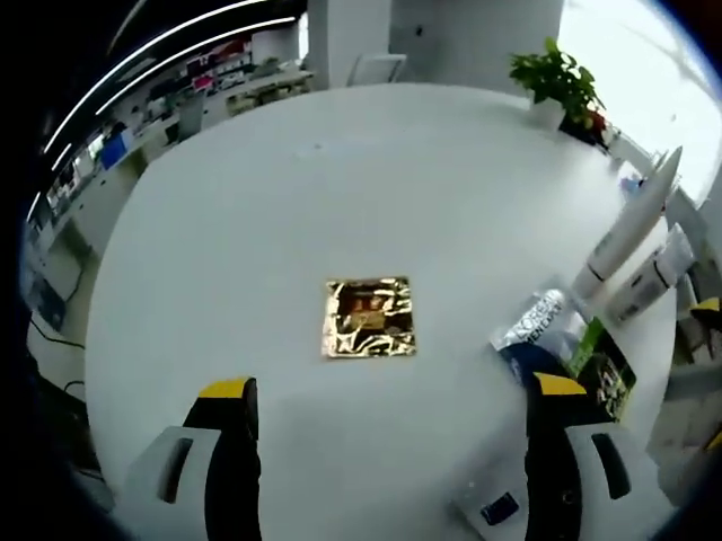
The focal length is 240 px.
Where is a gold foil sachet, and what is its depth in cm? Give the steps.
Position in the image: (369, 317)
Edges: (324, 320), (412, 315)
Apparent span = √((412 − 324)² + (320 − 315)²) = 88 px
Real span ≈ 6.3 cm
Depth = focal length × real span ÷ apparent span = 240 × 6.3 ÷ 88 = 17.2 cm
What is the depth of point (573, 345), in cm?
14.8
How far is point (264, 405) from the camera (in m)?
0.13
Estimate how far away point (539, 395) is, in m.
0.07
